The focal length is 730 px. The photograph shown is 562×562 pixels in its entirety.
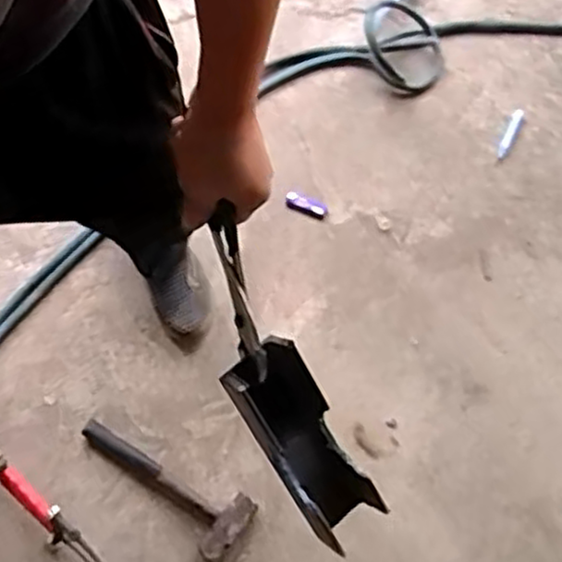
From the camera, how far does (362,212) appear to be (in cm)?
144.1

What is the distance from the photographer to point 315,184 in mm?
1463

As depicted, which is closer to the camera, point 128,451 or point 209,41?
point 209,41

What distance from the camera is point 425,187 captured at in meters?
1.46

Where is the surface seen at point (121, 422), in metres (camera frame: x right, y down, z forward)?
(-0.271, 0.240, 1.247)

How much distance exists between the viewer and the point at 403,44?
154.2 centimetres

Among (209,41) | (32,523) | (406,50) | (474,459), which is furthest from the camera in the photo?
(406,50)

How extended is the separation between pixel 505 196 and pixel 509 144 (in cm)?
11.3

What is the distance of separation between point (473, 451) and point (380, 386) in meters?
0.19

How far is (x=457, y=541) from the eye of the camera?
1.26m

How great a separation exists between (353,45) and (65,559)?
1.12 metres

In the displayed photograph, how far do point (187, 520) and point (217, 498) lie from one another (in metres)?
0.06

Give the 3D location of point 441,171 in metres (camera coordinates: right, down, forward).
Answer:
(0.321, -0.220, 1.481)

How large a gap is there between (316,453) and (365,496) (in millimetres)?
66

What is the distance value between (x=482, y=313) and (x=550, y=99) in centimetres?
50.9

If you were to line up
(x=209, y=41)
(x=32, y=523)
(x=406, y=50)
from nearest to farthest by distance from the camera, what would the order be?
(x=209, y=41) → (x=32, y=523) → (x=406, y=50)

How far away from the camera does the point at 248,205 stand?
0.60m

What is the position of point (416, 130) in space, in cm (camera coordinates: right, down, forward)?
(27.7, -30.8, 150.5)

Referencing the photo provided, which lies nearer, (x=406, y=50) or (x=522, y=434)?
(x=522, y=434)

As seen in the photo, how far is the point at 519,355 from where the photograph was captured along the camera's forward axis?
4.505ft

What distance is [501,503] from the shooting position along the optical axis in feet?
4.22

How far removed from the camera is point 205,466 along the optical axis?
1.23 m
